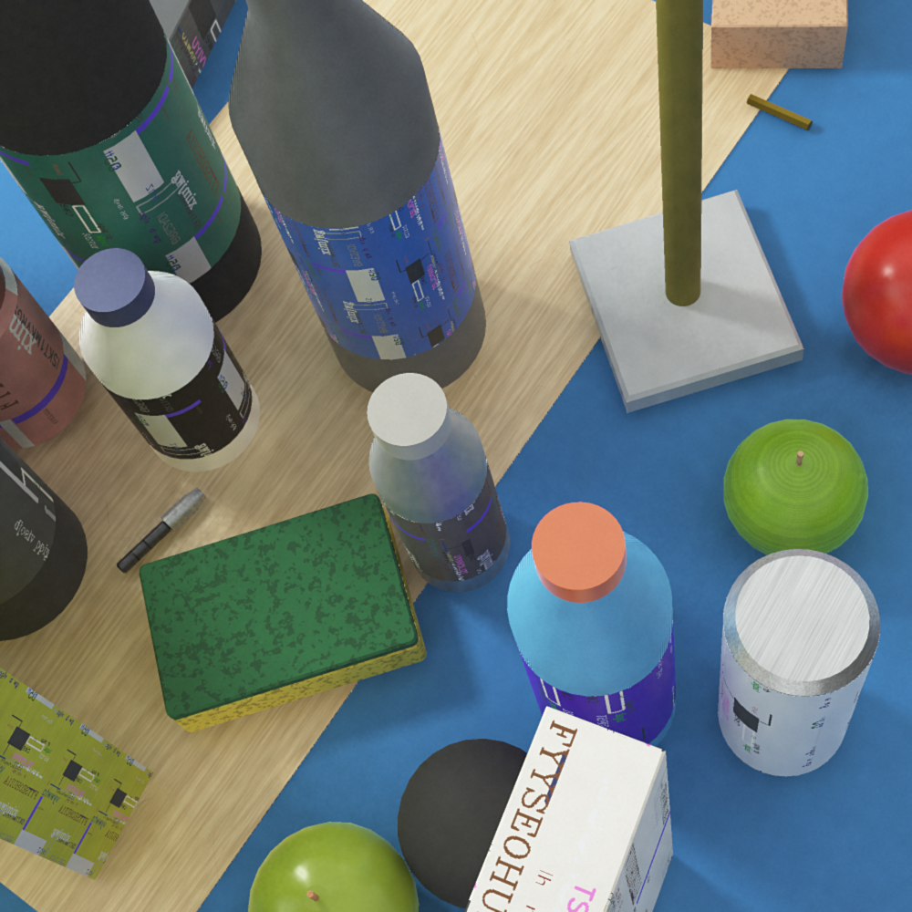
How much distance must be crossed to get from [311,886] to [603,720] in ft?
0.42

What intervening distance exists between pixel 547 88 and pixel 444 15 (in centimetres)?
7.7

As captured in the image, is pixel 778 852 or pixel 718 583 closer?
pixel 778 852

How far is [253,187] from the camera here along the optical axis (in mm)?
793

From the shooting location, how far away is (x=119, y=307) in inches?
24.24

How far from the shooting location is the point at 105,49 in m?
0.59

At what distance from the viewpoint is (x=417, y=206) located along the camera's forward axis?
1.977 feet

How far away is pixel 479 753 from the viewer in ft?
1.96

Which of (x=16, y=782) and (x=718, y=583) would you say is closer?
(x=16, y=782)

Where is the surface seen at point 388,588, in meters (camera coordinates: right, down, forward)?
(-0.029, 0.057, 0.661)

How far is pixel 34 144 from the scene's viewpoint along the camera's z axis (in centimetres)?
61.7

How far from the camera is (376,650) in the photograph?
0.65 m

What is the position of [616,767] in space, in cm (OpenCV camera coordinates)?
(4.8, 9.4, 46.1)

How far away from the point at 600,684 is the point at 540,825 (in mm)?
85

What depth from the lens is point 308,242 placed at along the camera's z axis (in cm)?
61.1

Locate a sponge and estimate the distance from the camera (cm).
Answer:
[280, 614], 66.3 cm

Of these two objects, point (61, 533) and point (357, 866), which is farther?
point (61, 533)

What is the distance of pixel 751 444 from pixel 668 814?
0.17 metres
